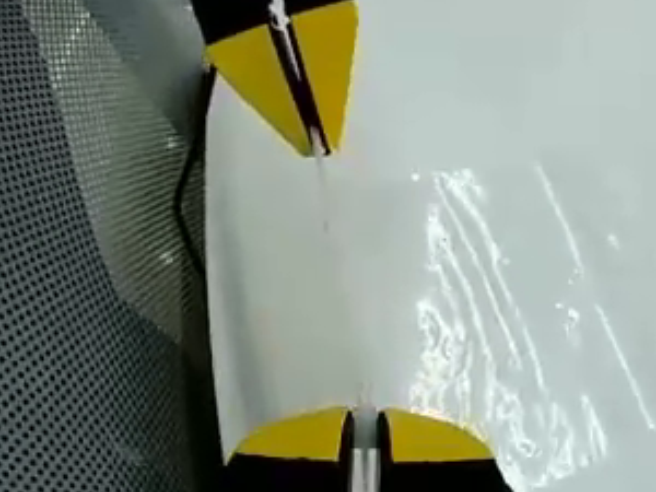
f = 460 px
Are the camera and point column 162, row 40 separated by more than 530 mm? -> No
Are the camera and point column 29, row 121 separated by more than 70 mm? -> Yes
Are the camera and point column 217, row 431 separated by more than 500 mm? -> No
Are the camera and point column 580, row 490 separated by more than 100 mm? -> Yes
